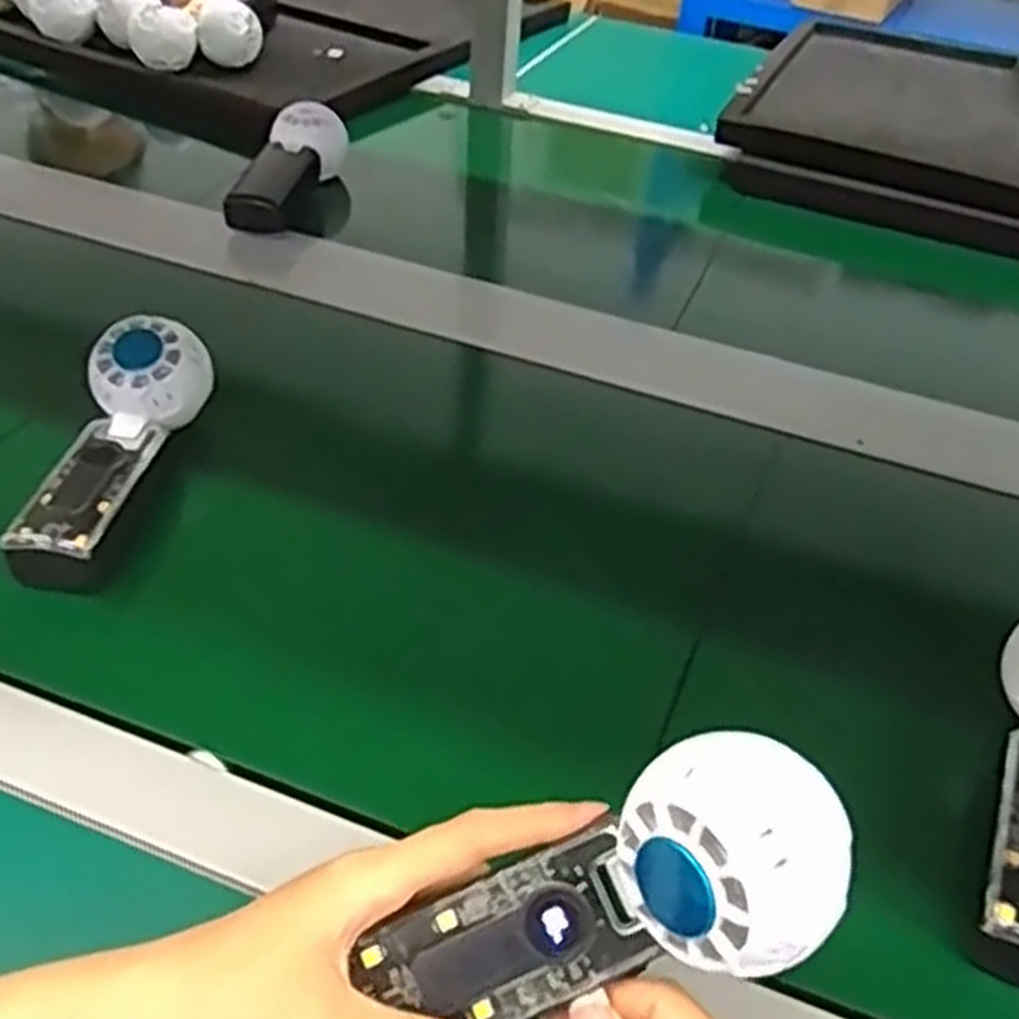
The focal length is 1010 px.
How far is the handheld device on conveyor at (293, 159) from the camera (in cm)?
81.9
